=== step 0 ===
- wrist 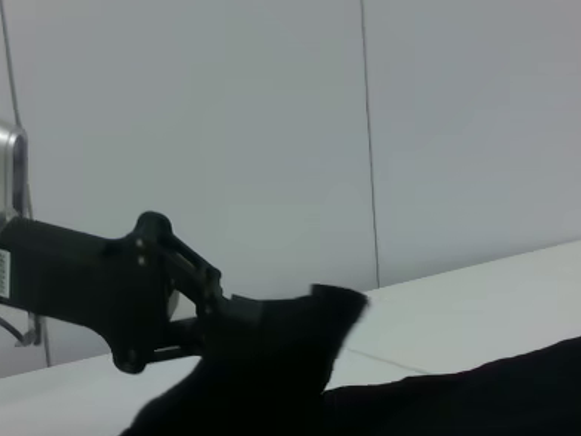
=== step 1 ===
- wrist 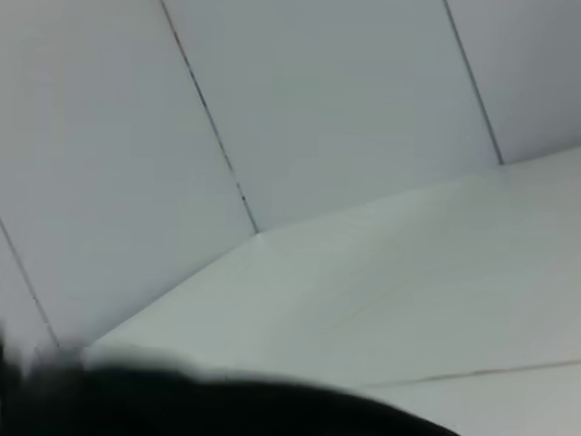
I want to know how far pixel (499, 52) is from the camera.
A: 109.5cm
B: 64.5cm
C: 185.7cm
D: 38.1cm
A
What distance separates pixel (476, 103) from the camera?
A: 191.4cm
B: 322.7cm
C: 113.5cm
C
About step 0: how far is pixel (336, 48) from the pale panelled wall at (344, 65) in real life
2.2cm
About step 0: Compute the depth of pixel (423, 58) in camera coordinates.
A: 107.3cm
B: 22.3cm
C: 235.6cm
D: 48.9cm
A
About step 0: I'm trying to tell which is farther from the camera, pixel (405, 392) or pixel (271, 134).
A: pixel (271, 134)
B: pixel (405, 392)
A
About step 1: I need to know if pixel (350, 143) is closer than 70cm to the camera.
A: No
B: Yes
A
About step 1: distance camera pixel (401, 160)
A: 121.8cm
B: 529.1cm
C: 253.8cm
A
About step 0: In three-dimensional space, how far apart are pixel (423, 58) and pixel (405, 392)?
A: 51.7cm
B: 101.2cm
A
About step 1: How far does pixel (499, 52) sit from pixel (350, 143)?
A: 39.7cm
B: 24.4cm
B
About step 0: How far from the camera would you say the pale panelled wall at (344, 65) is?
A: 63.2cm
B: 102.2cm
B
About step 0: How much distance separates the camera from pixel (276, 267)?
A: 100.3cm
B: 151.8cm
A
